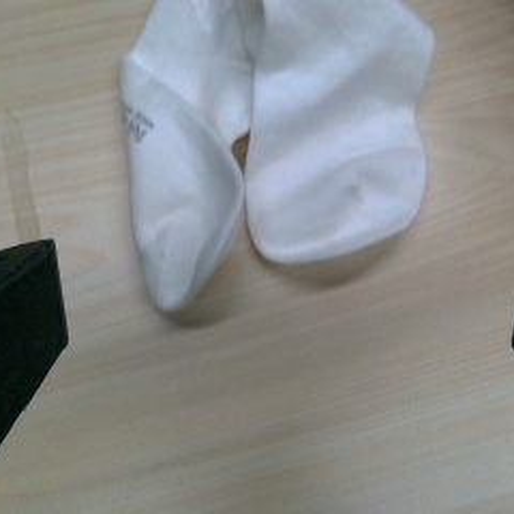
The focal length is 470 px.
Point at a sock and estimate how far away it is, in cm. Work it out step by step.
Position in the image: (337, 161)
Opposite edges: (251, 127), (418, 135)
Apparent size = √((418 − 251)² + (135 − 127)²) = 167 px
Real size ≈ 7.7 cm
Distance from the camera = focal length × real size / apparent size = 470 × 7.7 / 167 = 21.7 cm
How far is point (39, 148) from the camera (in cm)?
20.9
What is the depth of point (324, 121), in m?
0.217
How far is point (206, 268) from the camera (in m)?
0.182
